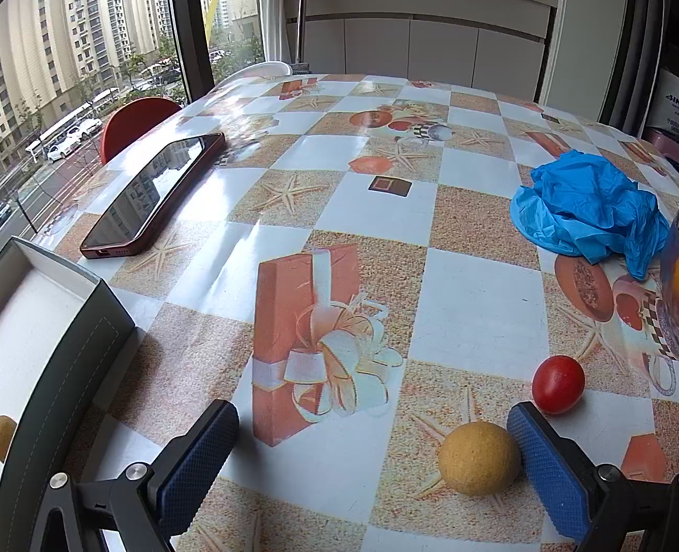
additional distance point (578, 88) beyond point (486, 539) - 79.9 cm
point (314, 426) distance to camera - 10.8 cm
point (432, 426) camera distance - 10.4 cm
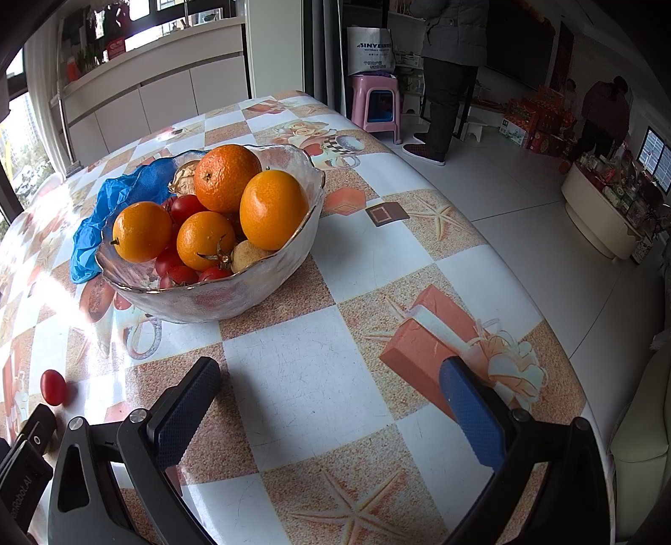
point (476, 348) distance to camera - 11.5 cm
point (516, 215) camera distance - 119.0 cm
